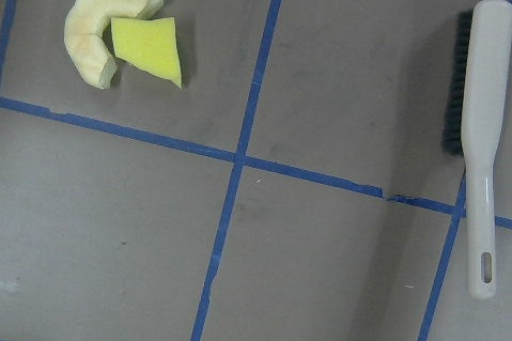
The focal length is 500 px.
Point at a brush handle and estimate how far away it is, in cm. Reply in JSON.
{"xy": [493, 14], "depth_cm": 45.3}
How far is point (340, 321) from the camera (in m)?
0.523
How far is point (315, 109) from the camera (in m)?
0.496
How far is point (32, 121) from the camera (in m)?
0.477
